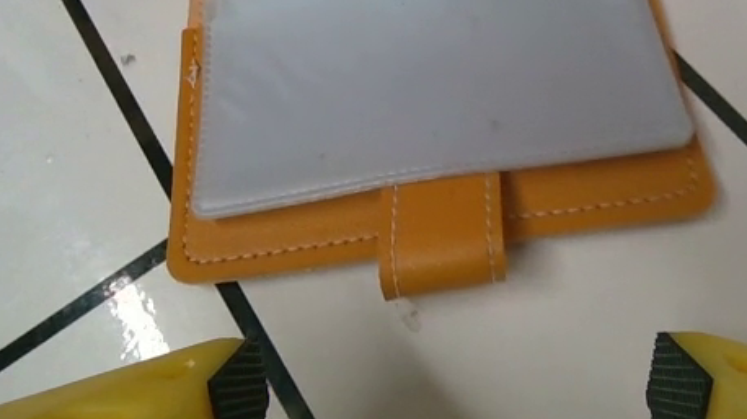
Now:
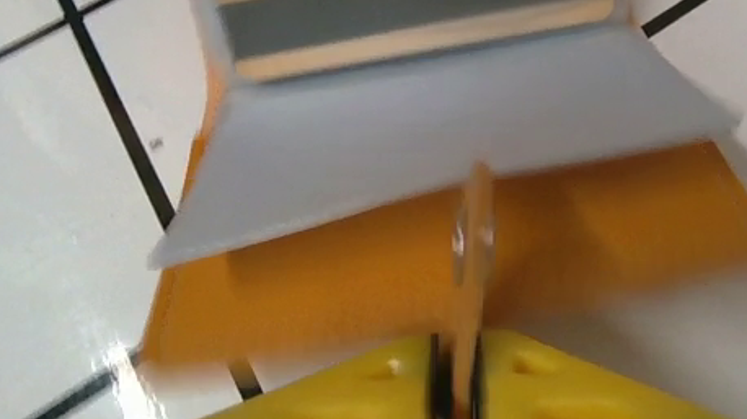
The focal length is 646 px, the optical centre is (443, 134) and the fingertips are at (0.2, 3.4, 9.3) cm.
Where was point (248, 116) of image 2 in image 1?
[236, 6]
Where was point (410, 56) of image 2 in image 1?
out of view
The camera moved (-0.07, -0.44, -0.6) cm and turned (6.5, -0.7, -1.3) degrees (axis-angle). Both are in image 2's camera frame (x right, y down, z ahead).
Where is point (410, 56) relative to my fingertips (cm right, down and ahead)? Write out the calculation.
Match in image 1: out of view, so can't triangulate
Depth ≈ 14.5 cm
Right of the camera = (x − centre x) × depth / focal length = (410 − 443) × 14.5 / 646 = -0.7 cm
Down from the camera = (y − centre y) × depth / focal length = (56 − 134) × 14.5 / 646 = -1.8 cm
Offset = (right, down, depth) − fingertips = (-0.7, -1.8, 14.5) − (0.2, 3.4, 9.3) = (-0.9, -5.2, 5.2) cm
Between the fingers? no
